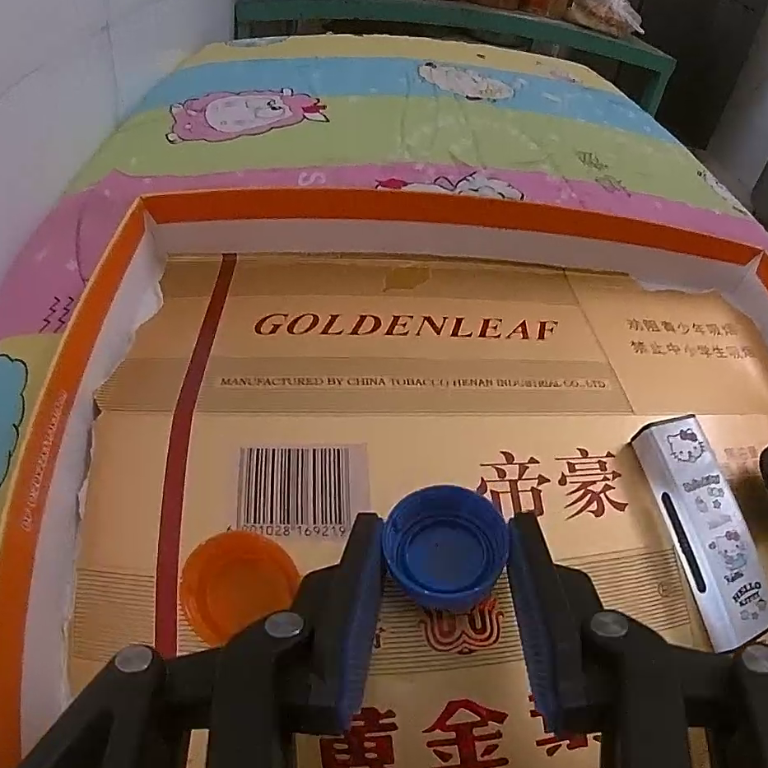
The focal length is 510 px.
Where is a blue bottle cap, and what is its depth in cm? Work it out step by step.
Position in the image: (443, 537)
Edge pixels: (388, 515), (497, 577)
Size in the image = √((497 − 388)² + (577 − 515)²) = 125 px
Actual size ≈ 3.1 cm
Distance = focal length × actual size ÷ size in the image = 510 × 3.1 ÷ 125 = 12.6 cm
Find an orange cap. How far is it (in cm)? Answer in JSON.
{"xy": [237, 578], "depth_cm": 10.6}
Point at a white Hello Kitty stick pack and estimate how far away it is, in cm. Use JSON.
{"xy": [699, 511], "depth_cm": 13.9}
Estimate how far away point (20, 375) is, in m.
0.141
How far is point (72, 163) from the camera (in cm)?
23.5
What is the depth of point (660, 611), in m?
0.131
